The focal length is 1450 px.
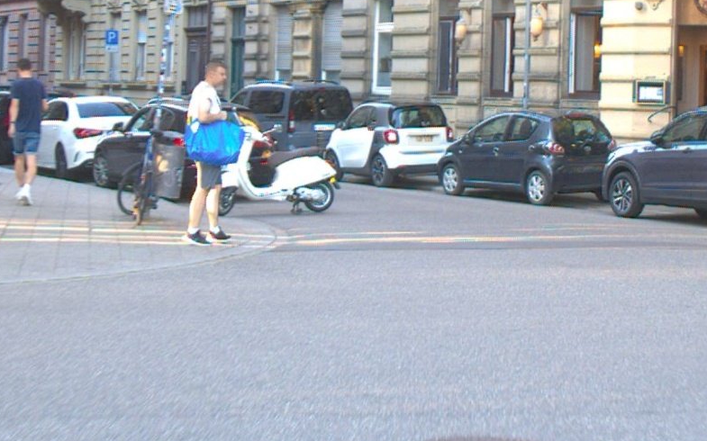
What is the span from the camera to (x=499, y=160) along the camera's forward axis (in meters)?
24.2

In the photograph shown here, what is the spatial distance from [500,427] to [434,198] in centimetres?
1644

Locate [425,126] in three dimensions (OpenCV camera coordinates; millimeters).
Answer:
(1321, -1662, 26865)

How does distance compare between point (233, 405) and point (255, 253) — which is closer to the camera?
point (233, 405)

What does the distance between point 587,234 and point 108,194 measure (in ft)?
24.5

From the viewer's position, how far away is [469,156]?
24994 millimetres

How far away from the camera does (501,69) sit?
3072 cm

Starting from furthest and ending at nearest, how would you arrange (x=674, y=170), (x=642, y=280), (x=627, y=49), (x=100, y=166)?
(x=627, y=49), (x=100, y=166), (x=674, y=170), (x=642, y=280)

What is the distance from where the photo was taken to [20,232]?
606 inches

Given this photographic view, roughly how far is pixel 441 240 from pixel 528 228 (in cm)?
205

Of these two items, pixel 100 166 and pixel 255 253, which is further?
pixel 100 166

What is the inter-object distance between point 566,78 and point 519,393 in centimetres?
2095

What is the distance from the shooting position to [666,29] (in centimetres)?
2585

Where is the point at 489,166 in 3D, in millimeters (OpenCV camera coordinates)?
(2285, -883, 24559)

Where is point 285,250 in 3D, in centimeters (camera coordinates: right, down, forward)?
(-71, 30, 1508)

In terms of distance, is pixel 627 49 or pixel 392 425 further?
pixel 627 49

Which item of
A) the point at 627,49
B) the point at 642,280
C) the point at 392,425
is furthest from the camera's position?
the point at 627,49

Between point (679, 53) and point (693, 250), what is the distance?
1111cm

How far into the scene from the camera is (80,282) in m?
12.3

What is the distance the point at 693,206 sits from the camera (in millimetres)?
20235

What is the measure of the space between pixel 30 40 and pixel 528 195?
115 ft

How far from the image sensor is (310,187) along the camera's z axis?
19.6 m

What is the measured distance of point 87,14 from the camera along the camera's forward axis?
49805 mm
